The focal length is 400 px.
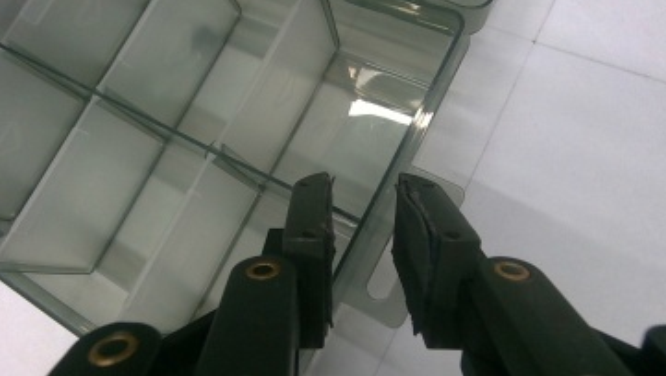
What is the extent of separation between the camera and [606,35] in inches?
5.71

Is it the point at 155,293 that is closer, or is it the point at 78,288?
the point at 155,293

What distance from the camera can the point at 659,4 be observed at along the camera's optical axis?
0.473ft

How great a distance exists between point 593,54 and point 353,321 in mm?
128

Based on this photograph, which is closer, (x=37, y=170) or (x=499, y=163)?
(x=499, y=163)

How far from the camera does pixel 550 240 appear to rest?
0.435 ft

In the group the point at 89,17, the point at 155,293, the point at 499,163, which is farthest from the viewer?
the point at 89,17

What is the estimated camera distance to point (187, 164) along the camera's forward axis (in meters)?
0.162

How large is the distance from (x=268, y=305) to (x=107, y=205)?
0.118m

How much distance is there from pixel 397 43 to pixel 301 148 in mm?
56

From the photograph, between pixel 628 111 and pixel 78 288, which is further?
pixel 78 288

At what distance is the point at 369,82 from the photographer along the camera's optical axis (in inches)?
6.16

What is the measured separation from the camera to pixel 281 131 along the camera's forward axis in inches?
5.83

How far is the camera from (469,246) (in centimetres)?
7.1

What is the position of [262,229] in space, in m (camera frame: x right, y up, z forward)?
(-0.026, -0.016, 0.150)

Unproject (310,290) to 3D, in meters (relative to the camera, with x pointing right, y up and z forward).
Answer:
(-0.004, -0.019, 0.074)

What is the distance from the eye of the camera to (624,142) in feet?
0.445

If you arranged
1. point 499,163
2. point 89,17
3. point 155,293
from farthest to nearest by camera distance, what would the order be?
point 89,17, point 499,163, point 155,293

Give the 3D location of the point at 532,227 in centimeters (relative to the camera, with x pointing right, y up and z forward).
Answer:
(6.7, -1.3, 13.5)

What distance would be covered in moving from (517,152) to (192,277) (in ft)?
0.395

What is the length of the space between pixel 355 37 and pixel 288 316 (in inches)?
5.09

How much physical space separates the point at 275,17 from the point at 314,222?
12.3cm

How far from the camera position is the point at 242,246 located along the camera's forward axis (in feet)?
0.492
